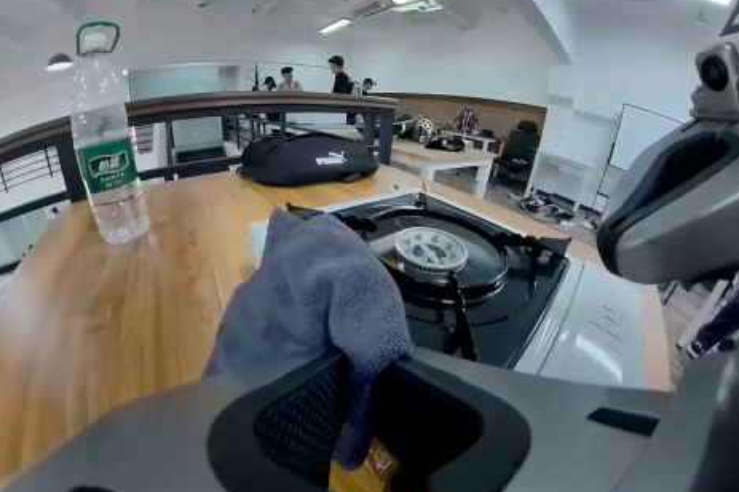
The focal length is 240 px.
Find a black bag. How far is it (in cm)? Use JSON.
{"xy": [296, 158], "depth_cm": 55.9}
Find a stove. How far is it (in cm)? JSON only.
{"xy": [493, 296], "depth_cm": 16.0}
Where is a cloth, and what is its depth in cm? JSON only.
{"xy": [320, 293], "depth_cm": 10.4}
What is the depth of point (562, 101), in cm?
268.3
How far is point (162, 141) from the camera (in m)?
3.539
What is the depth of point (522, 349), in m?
0.117
